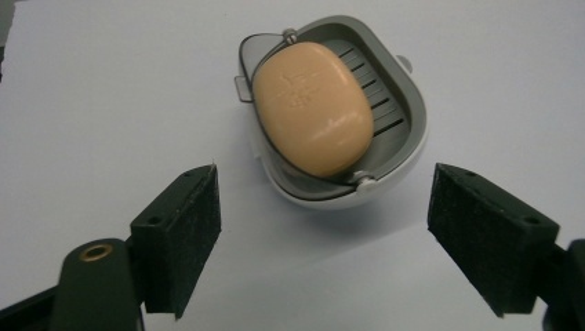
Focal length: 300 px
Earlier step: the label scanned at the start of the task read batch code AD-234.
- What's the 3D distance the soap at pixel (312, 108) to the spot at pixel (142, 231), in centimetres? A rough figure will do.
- 10 cm
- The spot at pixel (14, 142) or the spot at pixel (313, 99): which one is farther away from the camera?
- the spot at pixel (14, 142)
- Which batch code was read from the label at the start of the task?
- The batch code read from the label was AD-234.
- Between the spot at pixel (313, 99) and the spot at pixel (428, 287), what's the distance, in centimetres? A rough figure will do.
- 11 cm
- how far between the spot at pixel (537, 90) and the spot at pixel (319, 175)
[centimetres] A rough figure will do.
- 22 cm
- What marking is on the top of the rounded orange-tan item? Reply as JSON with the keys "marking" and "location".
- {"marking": "embossed emblem", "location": "upper part of its top face"}
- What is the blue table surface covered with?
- The surface is white, not blue, and looks bare.
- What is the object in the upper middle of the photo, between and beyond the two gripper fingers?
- It is a soap dish with a bar of soap in it.
